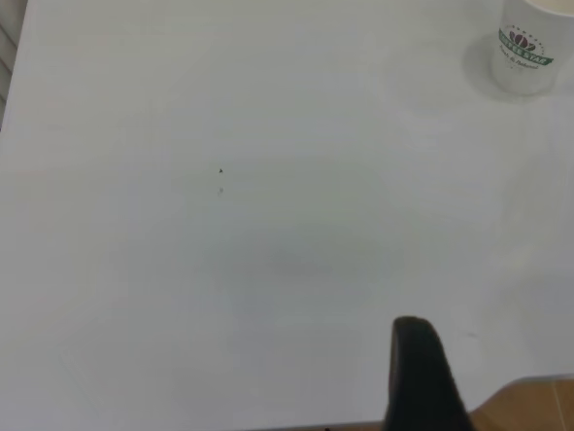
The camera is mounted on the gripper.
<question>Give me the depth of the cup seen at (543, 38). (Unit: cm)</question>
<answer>Roughly 49.1 centimeters</answer>
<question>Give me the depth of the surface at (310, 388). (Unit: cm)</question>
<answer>Roughly 46.6 centimeters</answer>
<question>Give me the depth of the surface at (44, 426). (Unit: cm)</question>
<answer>Roughly 46.3 centimeters</answer>
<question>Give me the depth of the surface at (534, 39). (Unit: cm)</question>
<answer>Roughly 49.7 centimeters</answer>
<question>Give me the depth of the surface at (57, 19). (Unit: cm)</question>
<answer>Roughly 64.4 centimeters</answer>
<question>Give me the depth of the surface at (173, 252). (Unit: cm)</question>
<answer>Roughly 52.1 centimeters</answer>
